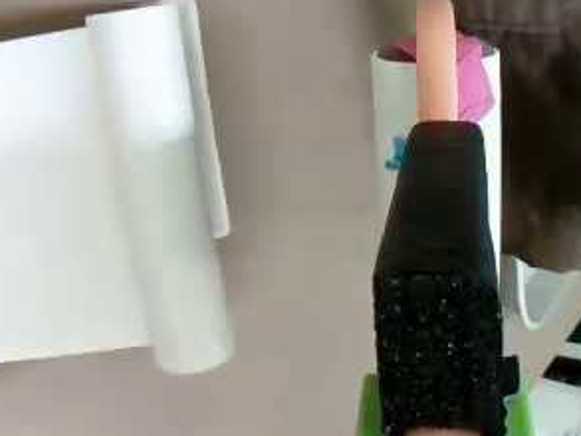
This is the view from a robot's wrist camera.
Question: Relative to the camera, is the stand located at 50,195 nearer than the surface at 129,427?
Answer: yes

Question: Figure out whether the black handle located at 443,290 or the roll located at 161,193 is nearer the camera. Answer in a sentence.
Answer: In the comparison between the roll located at 161,193 and the black handle located at 443,290, the closer to the camera is the black handle.

Question: what is distance of the surface at 16,135 to the camera
Answer in a sentence.
Answer: The surface at 16,135 has a depth from the camera of 206mm.

Question: Depth to the surface at 52,215, please. Answer in a sentence.
Answer: The distance between the lens and the surface at 52,215 is 214mm.

Question: What's the camera's distance to the surface at 342,341? Answer in a sentence.
Answer: Relative to the camera, the surface at 342,341 sits at a depth of 427mm.

Question: i need the depth for the surface at 92,254
Answer in a sentence.
Answer: The distance between the lens and the surface at 92,254 is 217mm.

Question: closest to cam between the surface at 58,246 and the surface at 250,397? Answer in a sentence.
Answer: Of the surface at 58,246 and the surface at 250,397, the camera is closer to the surface at 58,246.

Question: Based on this photo, what's the distance between the black handle located at 443,290 and the stand located at 50,195? Answer in a sentence.
Answer: From the black handle located at 443,290 to the stand located at 50,195 it is 146mm.

